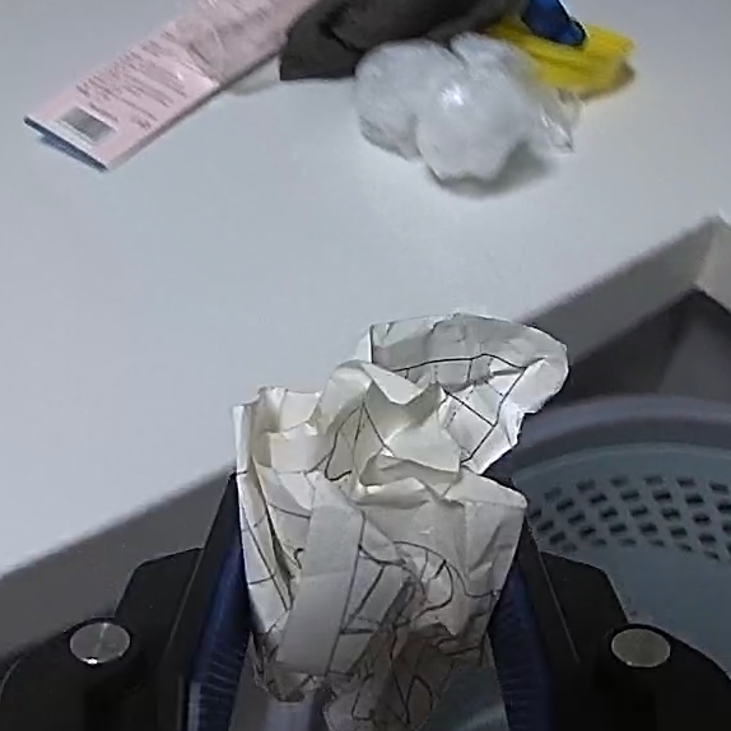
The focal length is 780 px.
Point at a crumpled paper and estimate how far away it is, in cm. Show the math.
Pixel: (390, 469)
Edge pixels: (235, 486), (513, 564)
Apparent span = sqrt((513 - 235)**2 + (564 - 486)**2) = 289 px
True span ~ 3.7 cm
Depth = focal length * true span / apparent span = 780 * 3.7 / 289 = 10.0 cm
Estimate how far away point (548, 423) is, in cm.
27.8
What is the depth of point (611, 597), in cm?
8.7
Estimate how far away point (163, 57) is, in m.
0.354
